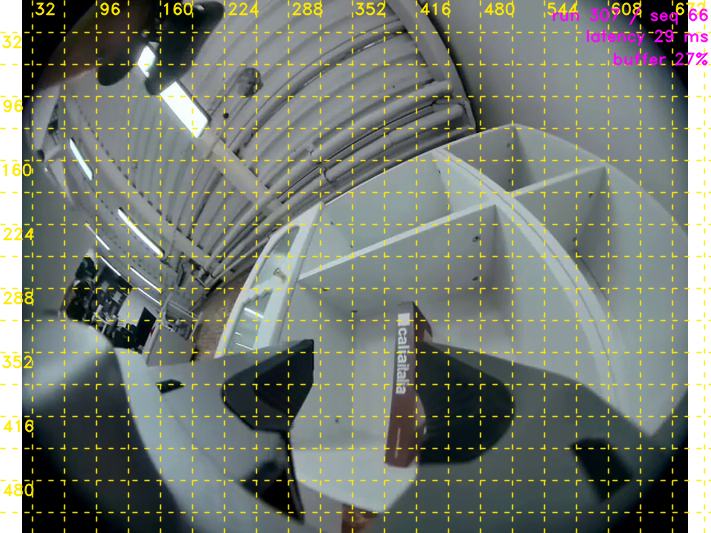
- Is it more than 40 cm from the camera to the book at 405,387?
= no
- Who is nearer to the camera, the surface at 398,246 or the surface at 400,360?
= surface at 400,360
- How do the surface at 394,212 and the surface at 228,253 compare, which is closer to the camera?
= surface at 394,212
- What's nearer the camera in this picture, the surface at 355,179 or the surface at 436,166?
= surface at 436,166
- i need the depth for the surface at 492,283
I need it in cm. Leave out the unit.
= 28.9
